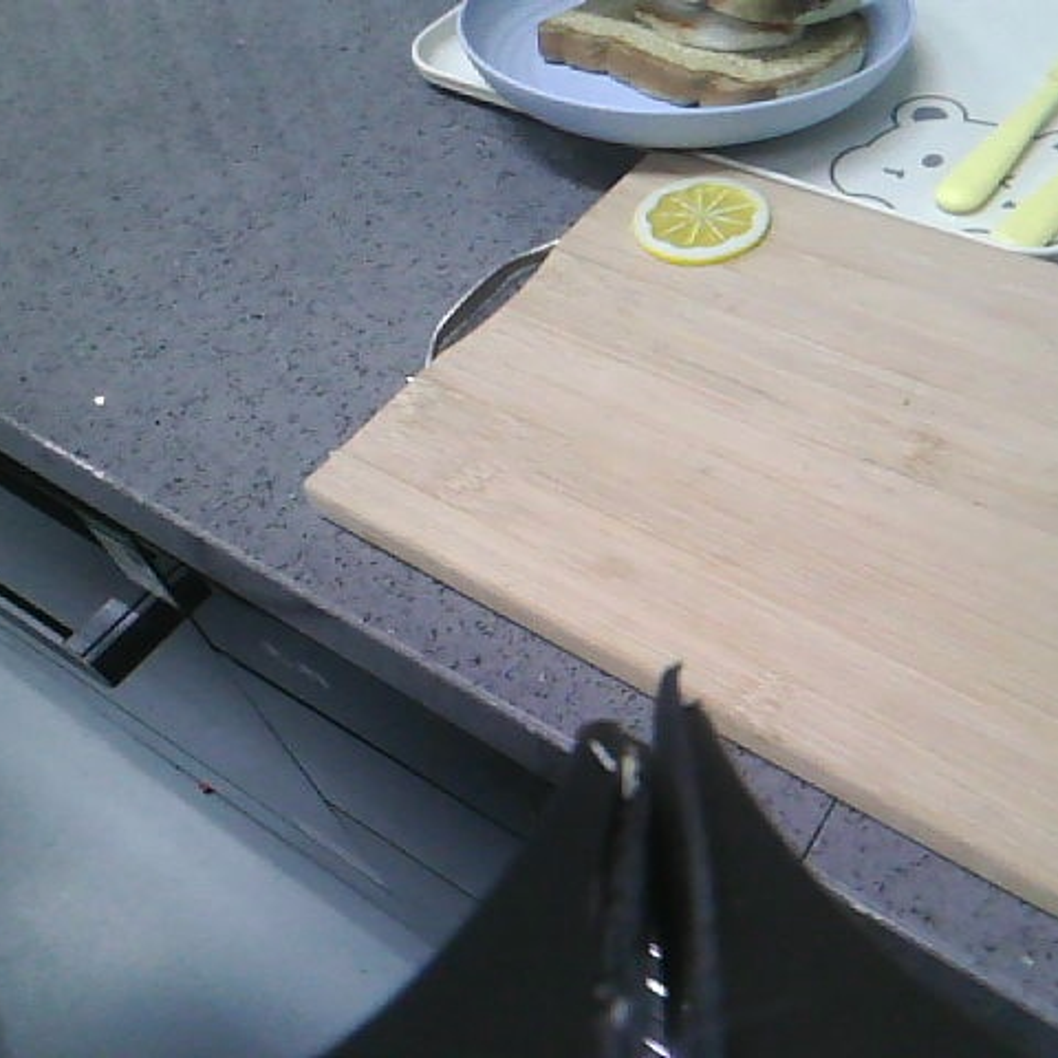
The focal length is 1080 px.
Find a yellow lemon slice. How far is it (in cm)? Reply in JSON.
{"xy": [704, 221], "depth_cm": 46.5}
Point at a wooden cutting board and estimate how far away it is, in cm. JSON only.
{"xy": [878, 552], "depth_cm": 35.4}
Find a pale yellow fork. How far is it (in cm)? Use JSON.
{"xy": [1026, 117], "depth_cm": 50.5}
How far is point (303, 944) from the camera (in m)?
1.097
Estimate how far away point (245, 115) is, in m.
0.590
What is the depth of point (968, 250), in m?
0.443
